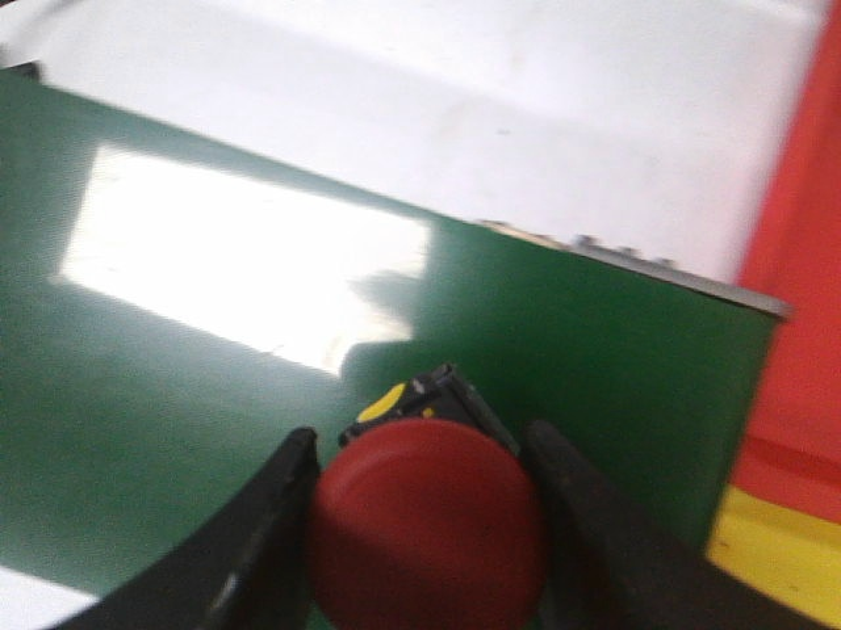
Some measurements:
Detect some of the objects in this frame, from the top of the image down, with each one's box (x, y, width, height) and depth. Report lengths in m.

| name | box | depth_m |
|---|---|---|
| red plastic object | [733, 3, 108, 519] | 0.266 |
| dark green board | [0, 76, 775, 517] | 0.210 |
| black and yellow object | [339, 364, 179, 89] | 0.106 |
| yellow plastic object | [357, 383, 49, 40] | 0.126 |
| yellow plastic object | [707, 487, 134, 142] | 0.275 |

